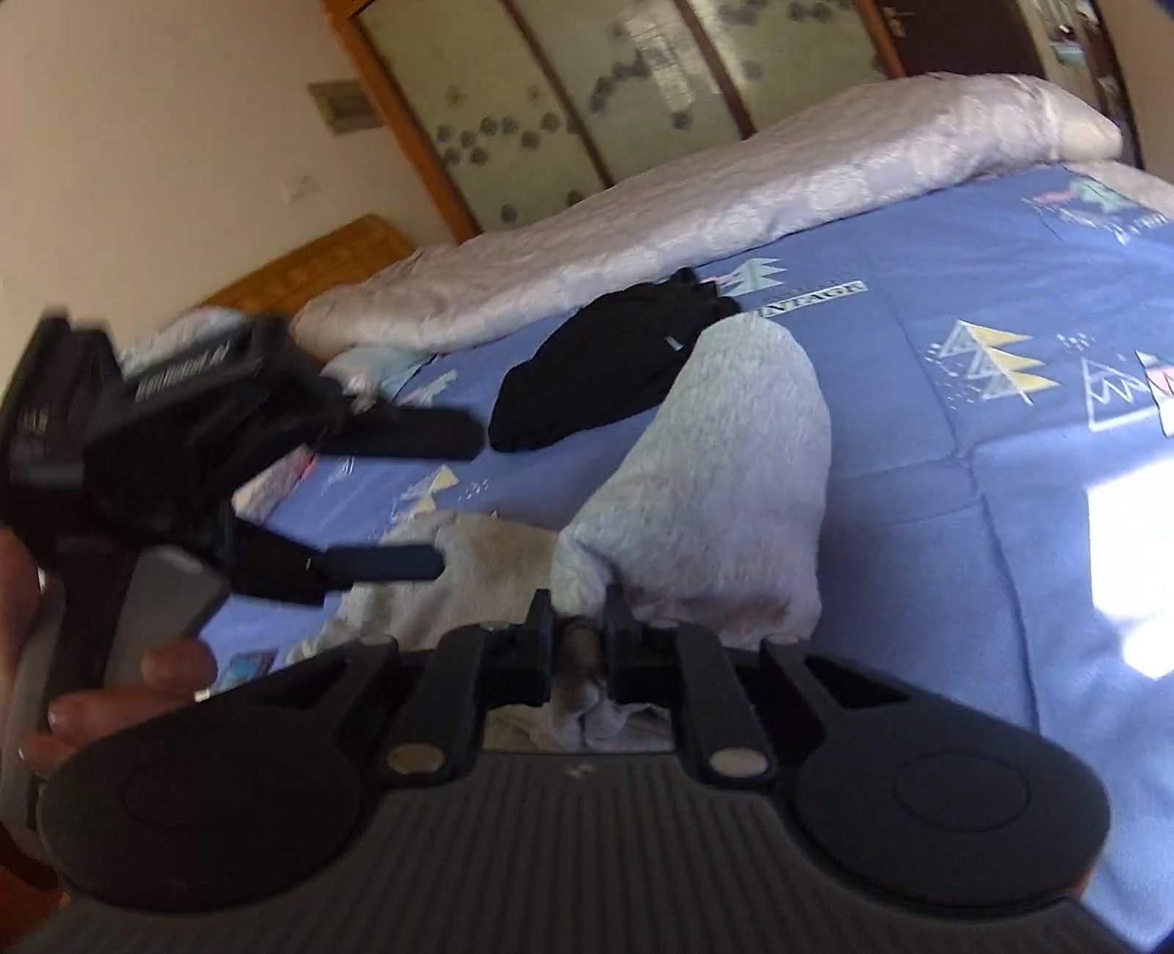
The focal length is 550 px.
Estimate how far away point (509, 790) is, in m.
0.05
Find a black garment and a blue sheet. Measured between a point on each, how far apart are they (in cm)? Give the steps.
Black garment: pixel (613, 362), depth ~ 55.6 cm
Blue sheet: pixel (976, 326), depth ~ 35.6 cm
Offset across the image ~ 29.5 cm
Depth offset = 55.6 - 35.6 = 20.0 cm
Total distance = sqrt(offset across the image**2 + depth offset**2) = sqrt(29.5**2 + 20.0**2) = 35.6 cm
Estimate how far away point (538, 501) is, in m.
0.47
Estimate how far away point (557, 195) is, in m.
2.15
